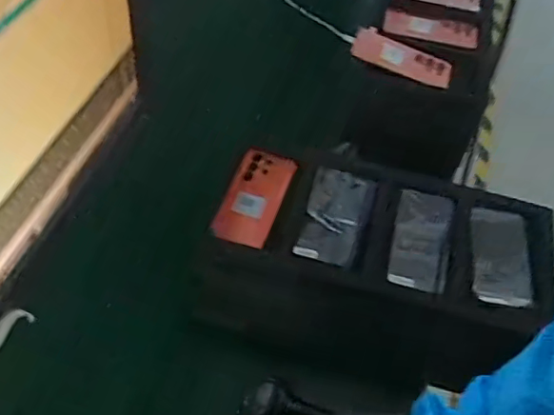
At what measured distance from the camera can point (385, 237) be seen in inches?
29.68

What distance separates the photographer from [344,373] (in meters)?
0.793

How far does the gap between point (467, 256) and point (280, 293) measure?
24.9 cm

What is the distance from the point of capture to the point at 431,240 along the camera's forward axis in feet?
2.451

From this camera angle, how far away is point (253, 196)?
2.625 feet

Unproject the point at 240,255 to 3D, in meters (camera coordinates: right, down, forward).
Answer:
(-0.049, 0.065, 0.763)

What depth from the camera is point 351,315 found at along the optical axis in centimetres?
75.5

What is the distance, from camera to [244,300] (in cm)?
78.2

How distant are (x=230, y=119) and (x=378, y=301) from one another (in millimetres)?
395

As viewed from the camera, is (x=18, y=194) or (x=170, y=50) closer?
(x=18, y=194)

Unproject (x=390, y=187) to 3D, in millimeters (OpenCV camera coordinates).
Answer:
(159, -29, 793)

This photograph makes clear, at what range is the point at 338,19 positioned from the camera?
1.249 meters

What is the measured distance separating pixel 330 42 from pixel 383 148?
19.9cm

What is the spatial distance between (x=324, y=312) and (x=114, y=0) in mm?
493

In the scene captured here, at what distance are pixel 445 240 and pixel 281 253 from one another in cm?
21.7

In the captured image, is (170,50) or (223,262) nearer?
(223,262)

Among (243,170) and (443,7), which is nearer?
(243,170)

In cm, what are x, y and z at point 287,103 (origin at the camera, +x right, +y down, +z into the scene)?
(1.7, -16.4, 89.6)

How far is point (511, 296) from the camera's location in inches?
27.60

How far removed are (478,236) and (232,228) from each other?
325mm

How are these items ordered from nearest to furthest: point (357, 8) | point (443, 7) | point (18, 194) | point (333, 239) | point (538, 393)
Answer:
point (18, 194), point (538, 393), point (333, 239), point (443, 7), point (357, 8)

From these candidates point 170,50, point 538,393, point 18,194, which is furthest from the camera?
point 170,50

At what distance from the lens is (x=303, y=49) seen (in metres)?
0.855
